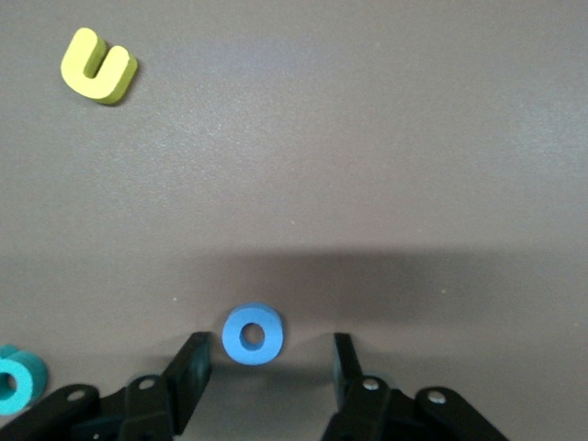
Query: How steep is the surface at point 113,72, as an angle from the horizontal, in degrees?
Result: 1
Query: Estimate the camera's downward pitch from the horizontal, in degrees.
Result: 88
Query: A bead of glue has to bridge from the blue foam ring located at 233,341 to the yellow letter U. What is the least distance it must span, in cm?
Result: 9.8
